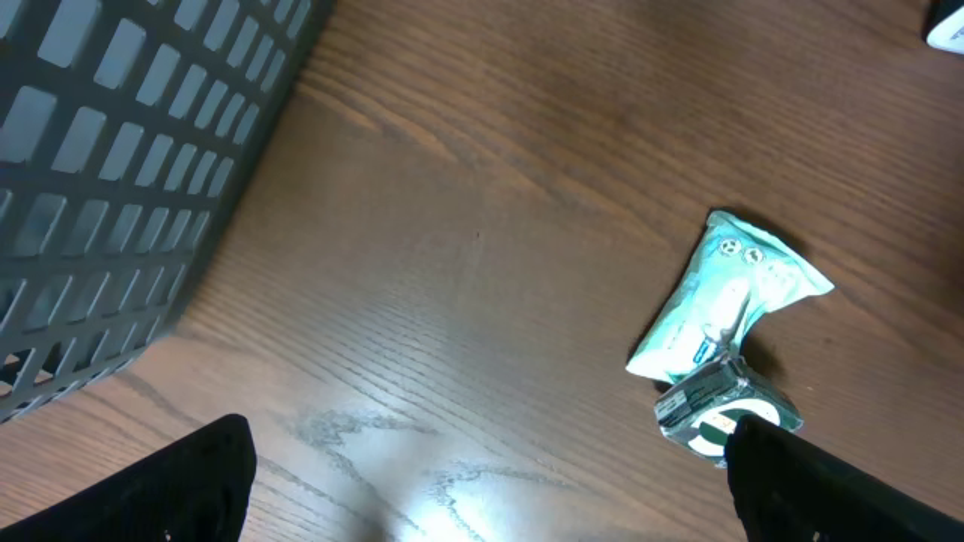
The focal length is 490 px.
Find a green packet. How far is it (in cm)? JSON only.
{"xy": [725, 392], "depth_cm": 28.9}
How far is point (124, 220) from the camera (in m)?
0.22
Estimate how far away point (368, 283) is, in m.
0.34
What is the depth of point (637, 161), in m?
0.34
